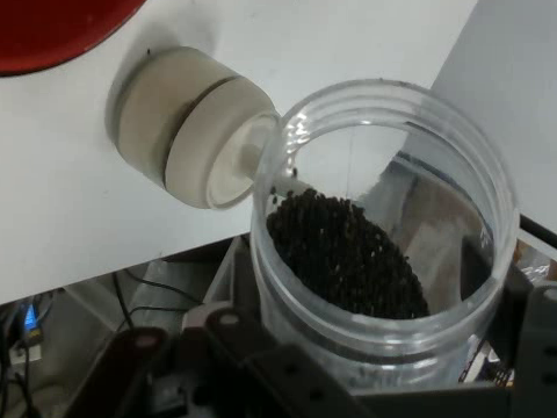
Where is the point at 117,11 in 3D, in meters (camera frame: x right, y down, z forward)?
(-0.067, -0.083, 0.290)

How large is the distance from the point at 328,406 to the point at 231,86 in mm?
304

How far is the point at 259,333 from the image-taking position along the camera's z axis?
0.14 m

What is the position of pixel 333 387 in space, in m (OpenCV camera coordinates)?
(0.008, 0.027, 0.108)

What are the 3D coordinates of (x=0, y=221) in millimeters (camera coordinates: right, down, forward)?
(-156, 7, 392)

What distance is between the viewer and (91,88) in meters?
0.39

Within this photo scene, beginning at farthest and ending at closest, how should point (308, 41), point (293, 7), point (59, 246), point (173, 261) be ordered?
point (173, 261)
point (308, 41)
point (293, 7)
point (59, 246)

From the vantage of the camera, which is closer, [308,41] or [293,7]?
[293,7]

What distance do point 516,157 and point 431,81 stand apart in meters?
0.29

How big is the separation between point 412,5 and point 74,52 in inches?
19.37

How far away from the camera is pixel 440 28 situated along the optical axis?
799 millimetres

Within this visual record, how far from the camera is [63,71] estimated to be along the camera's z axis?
368 mm

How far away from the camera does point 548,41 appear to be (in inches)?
39.14

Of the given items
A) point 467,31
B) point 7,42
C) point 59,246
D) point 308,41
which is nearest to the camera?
point 7,42

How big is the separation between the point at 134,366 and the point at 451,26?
772 mm

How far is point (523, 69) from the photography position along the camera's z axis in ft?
3.38

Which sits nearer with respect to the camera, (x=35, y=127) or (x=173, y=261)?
(x=35, y=127)

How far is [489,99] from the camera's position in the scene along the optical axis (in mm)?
1081

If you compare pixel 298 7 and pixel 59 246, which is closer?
pixel 59 246

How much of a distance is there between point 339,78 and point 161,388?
1.808 feet

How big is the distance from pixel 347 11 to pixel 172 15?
223 millimetres

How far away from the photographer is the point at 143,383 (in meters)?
0.12

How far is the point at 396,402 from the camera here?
0.383 feet
